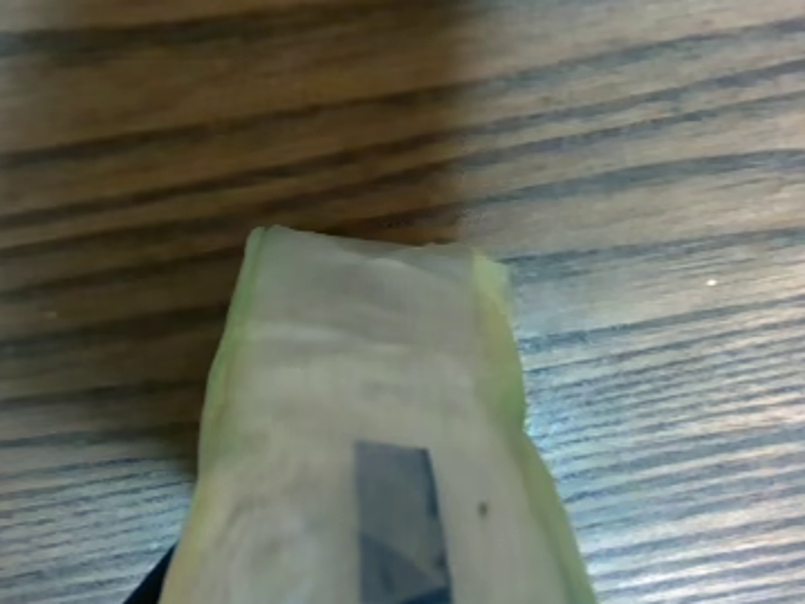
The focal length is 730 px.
[request] What about the pale green pouch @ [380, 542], within 18 mm of the jaw tips? Reply YES or NO.
[reply] NO
